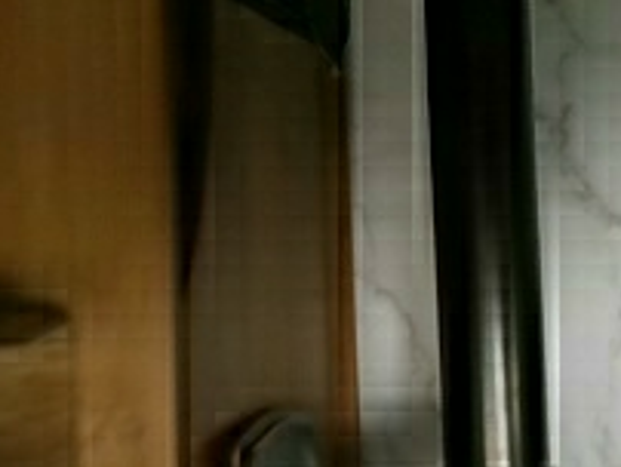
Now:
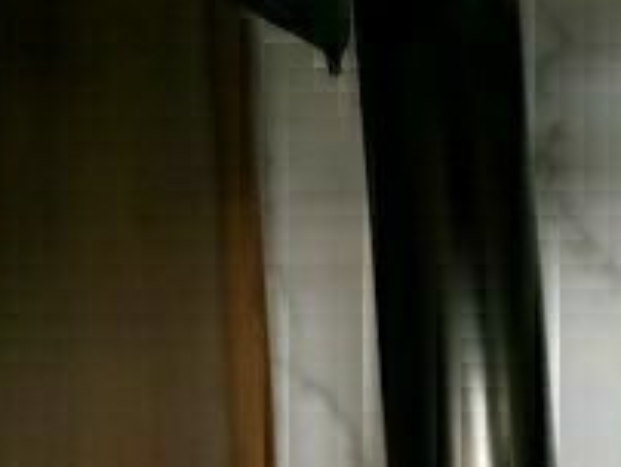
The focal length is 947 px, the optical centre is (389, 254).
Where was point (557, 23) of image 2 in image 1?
[571, 28]
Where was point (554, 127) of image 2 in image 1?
[567, 106]
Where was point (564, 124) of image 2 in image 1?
[574, 104]
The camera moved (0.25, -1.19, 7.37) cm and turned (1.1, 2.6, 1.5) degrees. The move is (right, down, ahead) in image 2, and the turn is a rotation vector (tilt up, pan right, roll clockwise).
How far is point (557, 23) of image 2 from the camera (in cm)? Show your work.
Same point in image 1: (571, 28)
Lens distortion: small
With the camera's turn undone = (571, 28) rotated by (-1.1, -2.6, -1.5) degrees = (520, 45)
Shift in x = 520 - 557 = -37 px
Pixels from centre = 520 - 389 = 131 px
Depth = (focal length * move right - pixels from centre * move ahead) / shift = (947 * 0.25 - 131 * 7.37) / (-37) = (236.75 - 965.47) / (-37) = -728.72 / (-37) = 19.7 cm
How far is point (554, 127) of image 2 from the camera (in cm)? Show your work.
Same point in image 1: (567, 106)
Lens distortion: small
With the camera's turn undone = (567, 106) rotated by (-1.1, -2.6, -1.5) degrees = (519, 122)
Shift in x = 519 - 554 = -35 px
Pixels from centre = 519 - 389 = 130 px
Depth = (focal length * move right - pixels from centre * move ahead) / shift = (947 * 0.25 - 130 * 7.37) / (-35) = (236.75 - 958.1) / (-35) = -721.35 / (-35) = 20.6 cm
